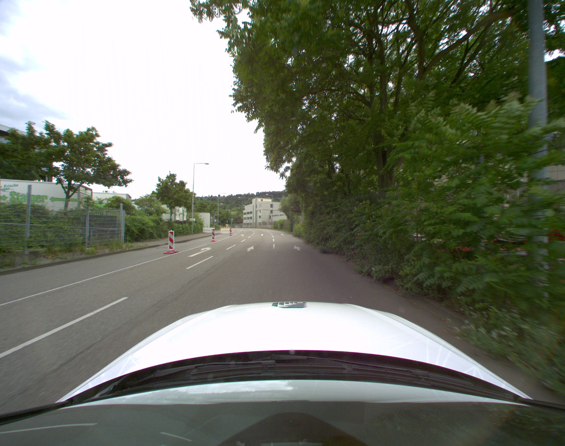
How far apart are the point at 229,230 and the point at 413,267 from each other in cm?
3830

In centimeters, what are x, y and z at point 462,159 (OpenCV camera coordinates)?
(267, -93, 320)

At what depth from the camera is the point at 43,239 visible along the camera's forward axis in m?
8.89

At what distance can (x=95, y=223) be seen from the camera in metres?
11.5

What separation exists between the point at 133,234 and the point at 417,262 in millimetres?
20886

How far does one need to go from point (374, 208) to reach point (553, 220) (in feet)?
11.5

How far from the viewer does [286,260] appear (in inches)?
355

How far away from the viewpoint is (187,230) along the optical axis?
101ft

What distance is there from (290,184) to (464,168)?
11.5 metres

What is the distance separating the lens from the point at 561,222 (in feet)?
7.90

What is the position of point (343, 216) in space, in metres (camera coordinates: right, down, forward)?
(2.22, -0.20, 8.18)

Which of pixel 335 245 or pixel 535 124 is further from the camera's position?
pixel 335 245

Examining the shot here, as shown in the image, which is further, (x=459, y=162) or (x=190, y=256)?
(x=190, y=256)

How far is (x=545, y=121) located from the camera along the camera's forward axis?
8.36 ft

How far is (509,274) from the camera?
2.39 m

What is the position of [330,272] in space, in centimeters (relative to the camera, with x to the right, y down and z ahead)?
(141, 160, 680)

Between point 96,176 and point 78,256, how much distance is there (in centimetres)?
674

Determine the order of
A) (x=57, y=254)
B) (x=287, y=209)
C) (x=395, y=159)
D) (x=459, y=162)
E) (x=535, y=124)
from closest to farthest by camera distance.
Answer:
(x=535, y=124), (x=459, y=162), (x=395, y=159), (x=57, y=254), (x=287, y=209)

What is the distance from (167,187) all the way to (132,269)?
70.2 feet

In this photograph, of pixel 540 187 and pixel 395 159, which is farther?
pixel 395 159

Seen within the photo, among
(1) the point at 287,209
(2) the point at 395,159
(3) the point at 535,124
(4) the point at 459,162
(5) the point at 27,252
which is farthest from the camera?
(1) the point at 287,209

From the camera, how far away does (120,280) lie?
6.16 metres

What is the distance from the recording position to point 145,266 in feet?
27.4
